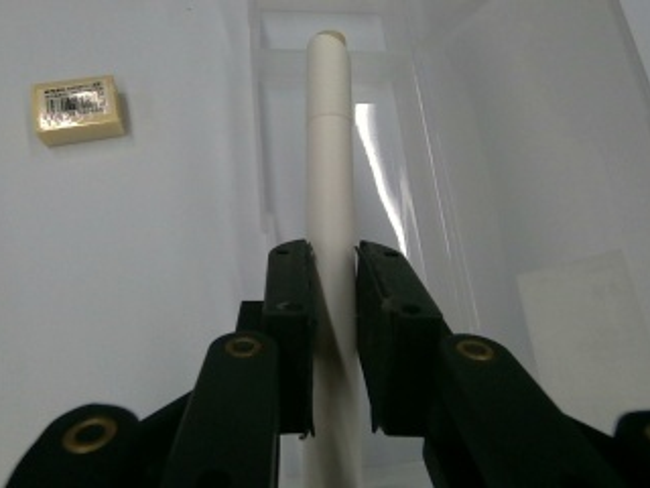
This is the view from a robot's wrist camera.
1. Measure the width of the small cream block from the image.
0.034 meters
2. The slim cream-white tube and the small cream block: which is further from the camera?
The small cream block
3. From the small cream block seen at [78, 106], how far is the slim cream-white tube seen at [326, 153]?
0.122 meters
